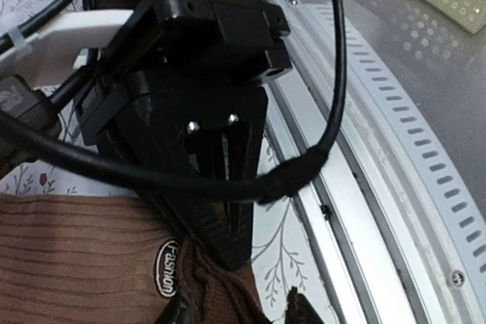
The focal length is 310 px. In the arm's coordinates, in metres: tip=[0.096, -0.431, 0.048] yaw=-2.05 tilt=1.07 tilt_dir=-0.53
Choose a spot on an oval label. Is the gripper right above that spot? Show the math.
Oval label: at (166, 280)
Where the gripper would land: (234, 312)
Offset right in the picture ≈ -0.029 m
Offset up in the picture ≈ 0.014 m
Picture right, in the arm's axes = (cos(yaw), sin(yaw)) = (cos(-2.05), sin(-2.05)) = (-0.461, -0.887)
Picture up, in the arm's axes = (-sin(yaw), cos(yaw)) = (0.887, -0.461)
Move = offset right × picture right + offset up × picture up = -0.029 × (-0.461, -0.887) + 0.014 × (0.887, -0.461) = (0.026, 0.019) m
Goal = tip + move = (0.096, -0.431) + (0.026, 0.019) = (0.122, -0.412) m
Distance to move = √(0.026² + 0.019²) = 0.032 m
Lined up (within 0.02 m)? 0.032 ≥ 0.02, so no
